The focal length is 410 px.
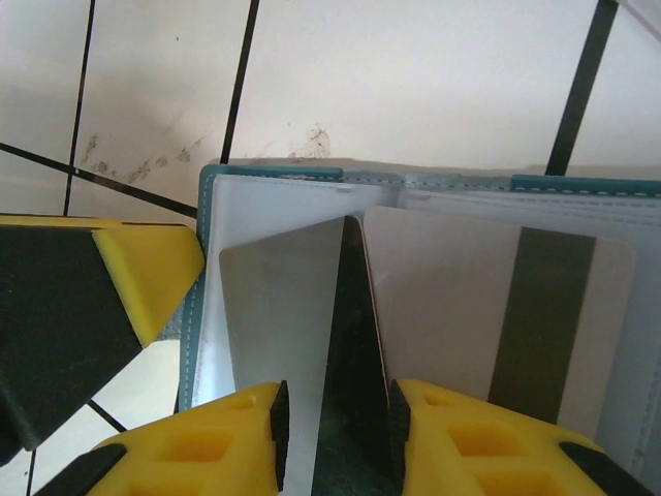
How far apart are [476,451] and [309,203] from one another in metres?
0.070

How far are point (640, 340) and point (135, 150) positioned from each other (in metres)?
0.175

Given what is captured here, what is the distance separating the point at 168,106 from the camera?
155mm

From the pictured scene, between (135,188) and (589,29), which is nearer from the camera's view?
(589,29)

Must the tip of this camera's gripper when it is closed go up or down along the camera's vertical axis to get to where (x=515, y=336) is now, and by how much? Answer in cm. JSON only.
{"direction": "up", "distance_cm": 1.7}

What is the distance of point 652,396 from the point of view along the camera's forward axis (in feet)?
0.236

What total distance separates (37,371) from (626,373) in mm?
130

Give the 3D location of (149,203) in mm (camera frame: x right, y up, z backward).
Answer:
(-72, 20, -162)

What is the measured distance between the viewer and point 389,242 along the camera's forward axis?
3.82 inches

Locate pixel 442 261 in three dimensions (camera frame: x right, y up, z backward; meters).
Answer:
(0.025, -0.002, -0.091)

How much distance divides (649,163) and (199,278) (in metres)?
0.127

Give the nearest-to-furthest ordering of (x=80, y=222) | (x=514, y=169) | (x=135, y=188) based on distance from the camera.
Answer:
(x=514, y=169) → (x=80, y=222) → (x=135, y=188)

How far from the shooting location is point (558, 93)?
88 millimetres

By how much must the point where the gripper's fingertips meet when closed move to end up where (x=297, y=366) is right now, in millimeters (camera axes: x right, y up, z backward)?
(-11, 3, -18)

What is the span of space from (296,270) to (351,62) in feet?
0.197

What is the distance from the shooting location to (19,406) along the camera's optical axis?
0.098 m

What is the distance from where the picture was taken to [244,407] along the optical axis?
0.078 meters

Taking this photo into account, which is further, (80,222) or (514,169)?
(80,222)

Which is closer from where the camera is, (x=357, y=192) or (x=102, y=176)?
(x=357, y=192)

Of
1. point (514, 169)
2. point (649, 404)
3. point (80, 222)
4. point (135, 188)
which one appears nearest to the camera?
point (649, 404)

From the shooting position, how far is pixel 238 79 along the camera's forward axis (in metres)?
0.136

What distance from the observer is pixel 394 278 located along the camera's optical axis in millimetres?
97

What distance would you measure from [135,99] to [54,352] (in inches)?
4.30

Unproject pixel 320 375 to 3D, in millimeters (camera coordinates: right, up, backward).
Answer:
(-2, -32, -107)

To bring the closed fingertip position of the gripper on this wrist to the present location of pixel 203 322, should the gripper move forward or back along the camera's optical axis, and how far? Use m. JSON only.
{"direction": "forward", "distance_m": 0.045}

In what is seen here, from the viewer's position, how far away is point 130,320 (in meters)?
0.112

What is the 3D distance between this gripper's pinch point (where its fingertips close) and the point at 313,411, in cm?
1.8
